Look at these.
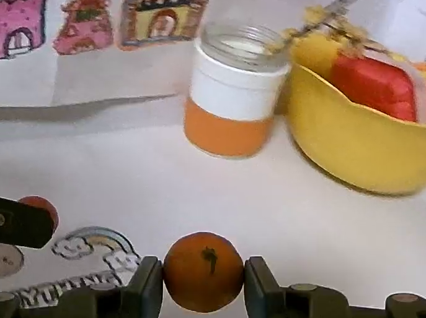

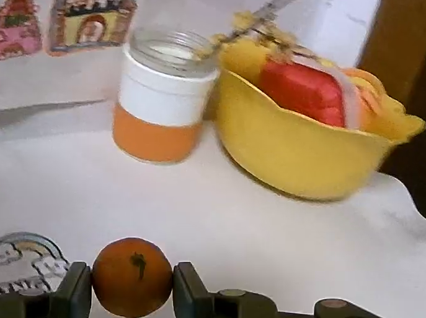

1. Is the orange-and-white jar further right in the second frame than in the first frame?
No
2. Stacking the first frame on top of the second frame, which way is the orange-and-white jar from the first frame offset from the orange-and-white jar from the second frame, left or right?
Right
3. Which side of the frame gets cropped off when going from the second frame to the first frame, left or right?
Right
